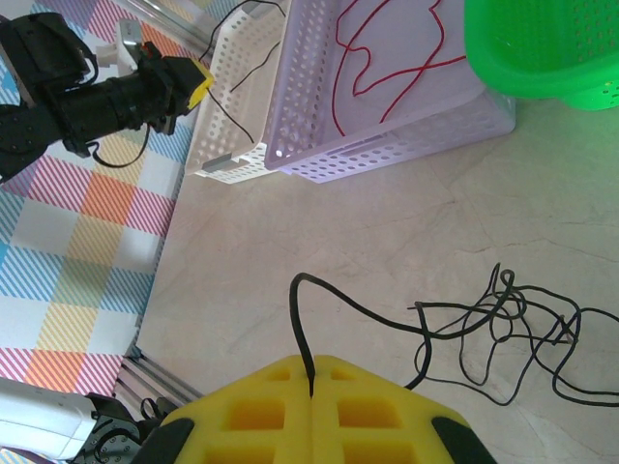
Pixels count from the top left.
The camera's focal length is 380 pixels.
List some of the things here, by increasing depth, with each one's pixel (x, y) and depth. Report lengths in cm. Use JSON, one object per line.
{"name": "white plastic basket", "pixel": [449, 107], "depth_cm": 27.7}
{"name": "green plastic basket", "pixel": [567, 50], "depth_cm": 30.2}
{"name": "white plastic basket", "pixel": [244, 66], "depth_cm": 69.3}
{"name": "checkered cloth", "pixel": [81, 241], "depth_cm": 73.6}

